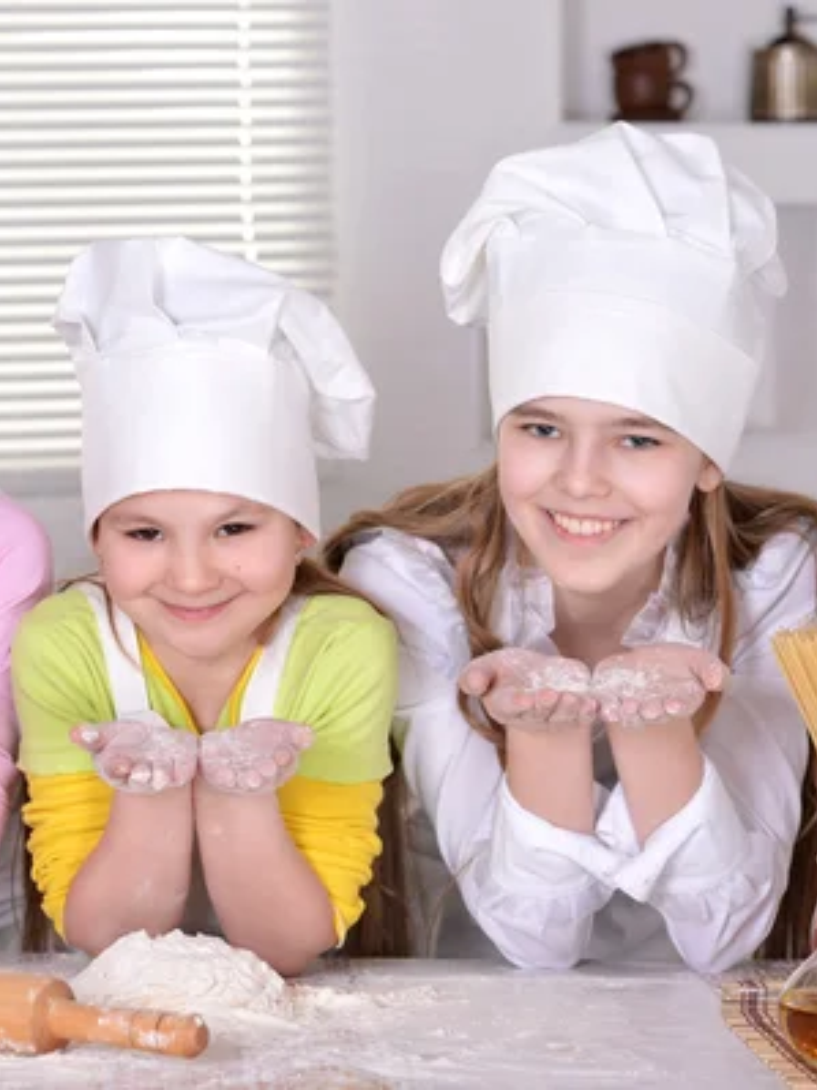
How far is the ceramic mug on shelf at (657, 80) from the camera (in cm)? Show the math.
Opposite edges: (612, 87), (693, 87)
Physical size: about 11.8 cm
Apparent size = 693 - 612 = 81 px
Focal length: about 2150 px
Depth = focal length * physical size / apparent size = 2150 * 11.8 / 81 = 313.2 cm
